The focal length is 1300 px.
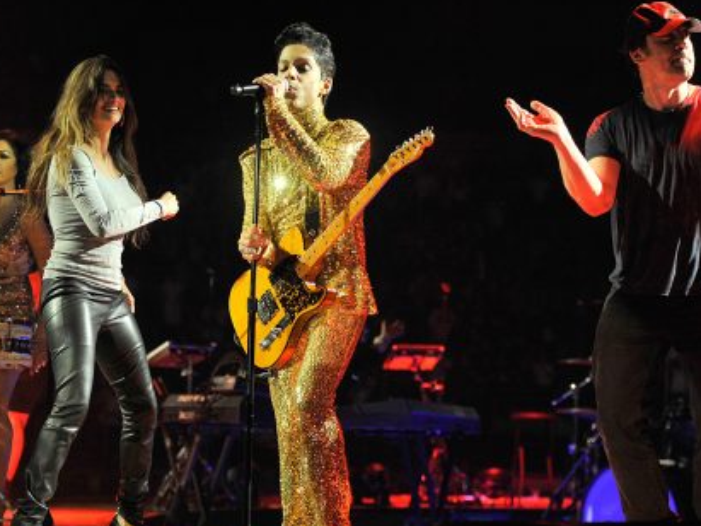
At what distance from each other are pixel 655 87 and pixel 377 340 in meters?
6.57

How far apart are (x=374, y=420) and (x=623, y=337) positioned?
12.6 ft

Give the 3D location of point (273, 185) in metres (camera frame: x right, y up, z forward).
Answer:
(-0.30, 0.31, 5.17)

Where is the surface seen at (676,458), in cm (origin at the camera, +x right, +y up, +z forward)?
(238, -143, 951)

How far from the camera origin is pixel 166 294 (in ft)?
38.7

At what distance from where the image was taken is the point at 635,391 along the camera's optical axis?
4062 millimetres

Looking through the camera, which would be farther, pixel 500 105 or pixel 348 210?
pixel 500 105

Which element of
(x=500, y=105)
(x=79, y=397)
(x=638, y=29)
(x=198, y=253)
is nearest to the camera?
(x=638, y=29)

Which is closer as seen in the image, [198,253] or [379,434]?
[379,434]

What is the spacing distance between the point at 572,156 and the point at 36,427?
25.5 feet

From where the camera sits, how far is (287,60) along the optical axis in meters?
5.09

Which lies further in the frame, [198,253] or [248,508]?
[198,253]

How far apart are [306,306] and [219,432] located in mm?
4282

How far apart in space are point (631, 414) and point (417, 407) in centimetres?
383

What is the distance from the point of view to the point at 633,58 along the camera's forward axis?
424cm

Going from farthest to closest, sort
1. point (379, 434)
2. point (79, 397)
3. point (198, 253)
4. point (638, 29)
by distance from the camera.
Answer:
point (198, 253) → point (379, 434) → point (79, 397) → point (638, 29)

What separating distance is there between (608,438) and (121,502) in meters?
2.24

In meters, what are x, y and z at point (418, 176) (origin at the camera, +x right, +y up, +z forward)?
(0.71, 0.90, 13.55)

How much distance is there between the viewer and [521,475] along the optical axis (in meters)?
11.8

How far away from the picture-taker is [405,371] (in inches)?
438

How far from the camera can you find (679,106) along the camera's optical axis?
4.19 meters

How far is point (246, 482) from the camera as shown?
13.7ft

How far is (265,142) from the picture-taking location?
210 inches
